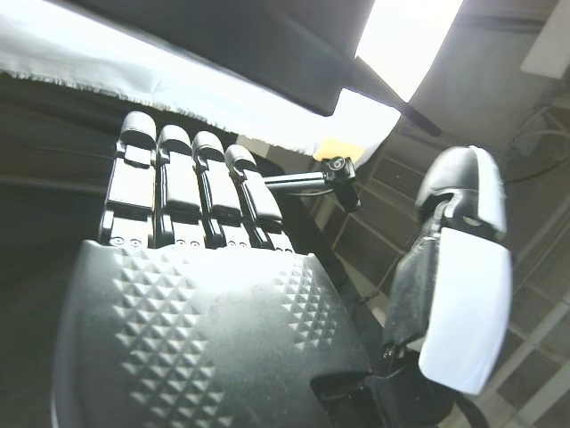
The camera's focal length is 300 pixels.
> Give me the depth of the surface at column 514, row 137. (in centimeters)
~164.2 cm.
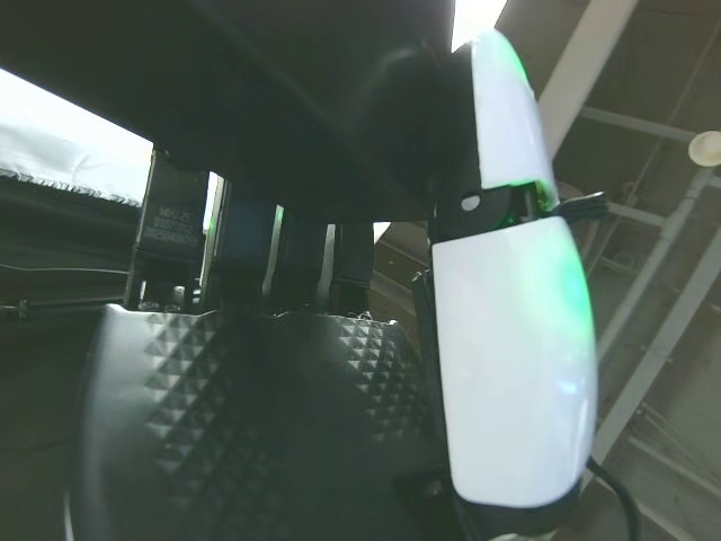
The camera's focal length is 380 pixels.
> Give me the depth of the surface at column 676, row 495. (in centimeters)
~202.6 cm.
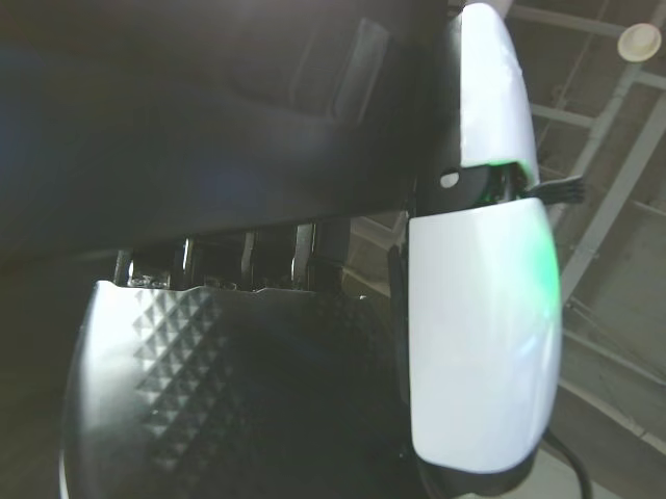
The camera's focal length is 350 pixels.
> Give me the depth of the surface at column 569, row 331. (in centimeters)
~214.4 cm.
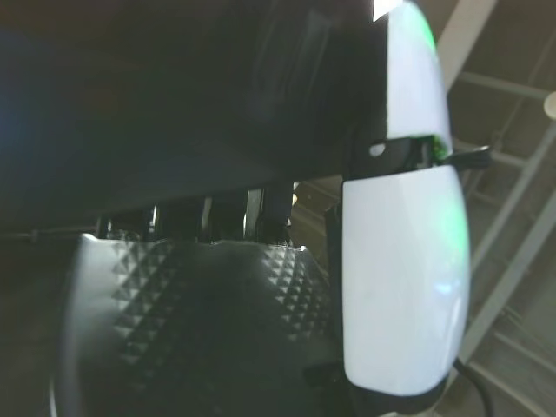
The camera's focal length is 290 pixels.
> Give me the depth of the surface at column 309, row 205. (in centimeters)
~217.6 cm.
